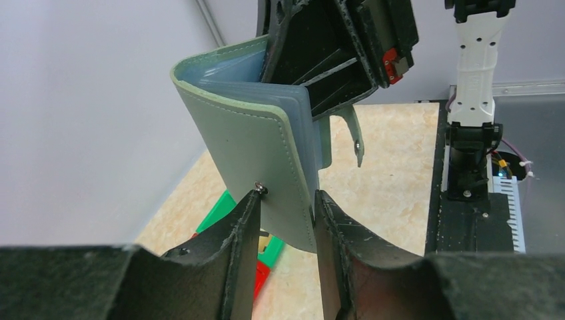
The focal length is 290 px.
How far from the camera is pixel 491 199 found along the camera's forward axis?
541mm

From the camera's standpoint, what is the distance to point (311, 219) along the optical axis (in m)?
0.135

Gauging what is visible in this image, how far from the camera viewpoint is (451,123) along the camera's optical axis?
0.519 meters

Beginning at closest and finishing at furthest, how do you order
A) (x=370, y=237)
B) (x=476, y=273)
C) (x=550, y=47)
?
(x=476, y=273), (x=370, y=237), (x=550, y=47)

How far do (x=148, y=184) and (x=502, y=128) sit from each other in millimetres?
852

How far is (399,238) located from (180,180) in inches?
26.18

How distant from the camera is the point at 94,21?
2.220ft

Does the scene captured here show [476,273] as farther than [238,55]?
No

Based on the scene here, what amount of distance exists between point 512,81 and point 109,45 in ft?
3.379

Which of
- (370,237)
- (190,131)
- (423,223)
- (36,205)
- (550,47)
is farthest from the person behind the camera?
(190,131)

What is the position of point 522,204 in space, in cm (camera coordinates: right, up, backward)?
(42.8, -8.1, -51.9)

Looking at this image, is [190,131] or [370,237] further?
[190,131]

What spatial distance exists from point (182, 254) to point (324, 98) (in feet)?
0.389

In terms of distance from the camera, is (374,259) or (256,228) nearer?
(374,259)

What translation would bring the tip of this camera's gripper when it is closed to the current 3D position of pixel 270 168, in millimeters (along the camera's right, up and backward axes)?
(-7, 16, 25)

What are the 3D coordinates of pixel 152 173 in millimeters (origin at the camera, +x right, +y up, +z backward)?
(-391, -38, -836)

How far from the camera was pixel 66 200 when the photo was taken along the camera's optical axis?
650 mm

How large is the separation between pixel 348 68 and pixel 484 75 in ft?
1.306

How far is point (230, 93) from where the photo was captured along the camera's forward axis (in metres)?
0.124

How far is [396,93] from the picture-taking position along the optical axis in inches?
35.03

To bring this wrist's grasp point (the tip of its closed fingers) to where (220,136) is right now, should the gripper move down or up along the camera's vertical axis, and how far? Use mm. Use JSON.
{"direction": "up", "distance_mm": 30}

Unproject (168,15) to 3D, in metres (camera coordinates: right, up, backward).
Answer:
(-0.351, 0.428, -0.846)

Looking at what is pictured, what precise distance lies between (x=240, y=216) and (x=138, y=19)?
0.862 m

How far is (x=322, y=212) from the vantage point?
117 mm

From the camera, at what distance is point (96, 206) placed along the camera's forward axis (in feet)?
2.322

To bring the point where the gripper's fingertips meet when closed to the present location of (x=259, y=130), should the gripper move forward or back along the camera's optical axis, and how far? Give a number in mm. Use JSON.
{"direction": "back", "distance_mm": 39}

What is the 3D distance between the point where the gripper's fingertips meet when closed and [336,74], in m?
0.071
